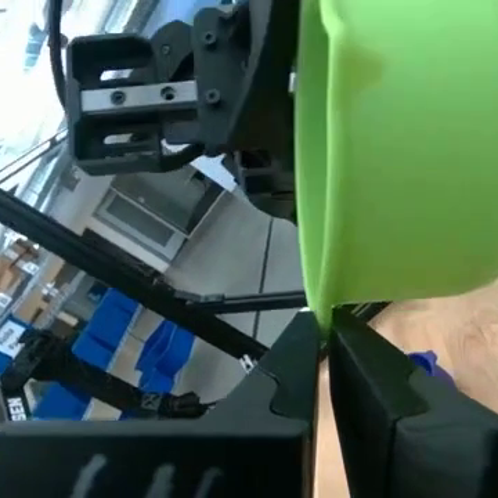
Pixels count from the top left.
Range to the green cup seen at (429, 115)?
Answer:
Looks like 94 millimeters.
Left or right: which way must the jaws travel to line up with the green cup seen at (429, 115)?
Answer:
Right, I think.
